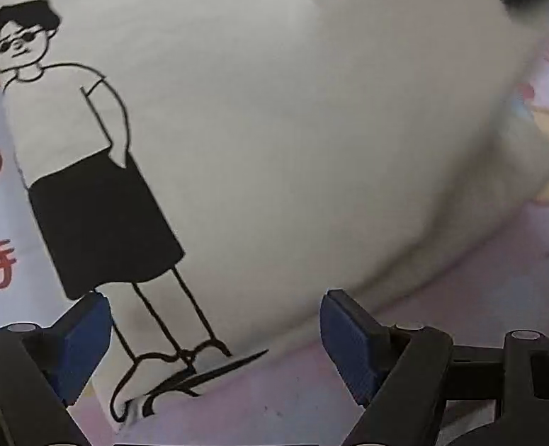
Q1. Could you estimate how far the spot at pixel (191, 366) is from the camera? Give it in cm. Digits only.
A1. 19.1

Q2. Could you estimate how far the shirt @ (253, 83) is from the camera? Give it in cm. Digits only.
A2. 26.2

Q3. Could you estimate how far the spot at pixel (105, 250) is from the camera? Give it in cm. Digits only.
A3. 20.8

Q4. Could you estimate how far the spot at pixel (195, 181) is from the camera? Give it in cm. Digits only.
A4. 22.9

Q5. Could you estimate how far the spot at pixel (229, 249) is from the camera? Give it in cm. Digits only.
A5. 21.3

